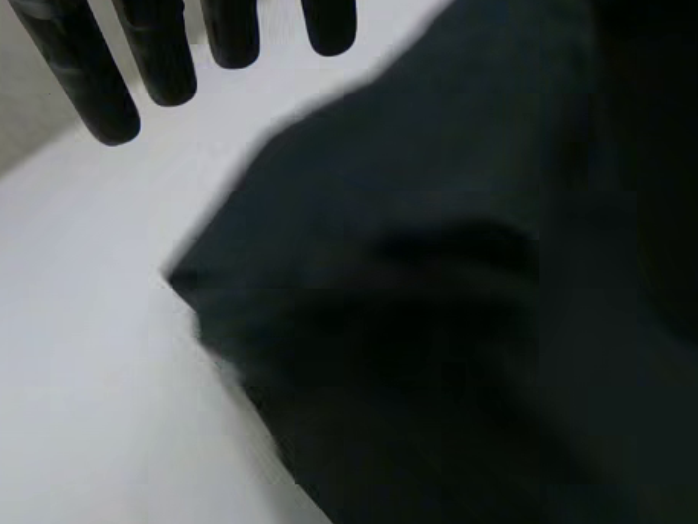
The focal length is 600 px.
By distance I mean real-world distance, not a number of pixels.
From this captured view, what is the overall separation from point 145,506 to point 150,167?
0.34m

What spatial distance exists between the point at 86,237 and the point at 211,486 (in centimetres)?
29.8

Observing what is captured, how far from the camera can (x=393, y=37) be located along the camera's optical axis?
49.4cm

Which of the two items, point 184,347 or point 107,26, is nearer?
point 184,347

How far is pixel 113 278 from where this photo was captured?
406 mm

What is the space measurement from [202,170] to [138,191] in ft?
0.22

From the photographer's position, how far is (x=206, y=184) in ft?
1.48

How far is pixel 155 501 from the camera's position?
0.828 feet

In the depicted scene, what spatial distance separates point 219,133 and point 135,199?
0.292 feet

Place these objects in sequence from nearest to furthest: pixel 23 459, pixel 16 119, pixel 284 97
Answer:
pixel 23 459, pixel 284 97, pixel 16 119

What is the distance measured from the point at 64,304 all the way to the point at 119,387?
12.2 cm

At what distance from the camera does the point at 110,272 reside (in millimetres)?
415

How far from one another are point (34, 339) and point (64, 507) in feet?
0.51

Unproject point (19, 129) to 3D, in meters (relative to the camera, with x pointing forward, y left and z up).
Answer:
(0.678, 0.376, 0.152)

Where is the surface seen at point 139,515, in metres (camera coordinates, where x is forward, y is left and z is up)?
(0.250, 0.089, -0.107)

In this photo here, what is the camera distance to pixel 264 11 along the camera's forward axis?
0.70 metres

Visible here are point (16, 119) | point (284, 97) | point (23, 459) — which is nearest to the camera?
point (23, 459)

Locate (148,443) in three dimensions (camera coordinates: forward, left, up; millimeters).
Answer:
(279, 94, -85)

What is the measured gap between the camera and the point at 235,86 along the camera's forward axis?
57.1 cm

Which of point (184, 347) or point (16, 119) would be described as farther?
point (16, 119)

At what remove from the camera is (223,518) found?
0.764ft

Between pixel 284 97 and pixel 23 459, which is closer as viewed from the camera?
pixel 23 459

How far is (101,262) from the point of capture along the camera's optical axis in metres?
0.43
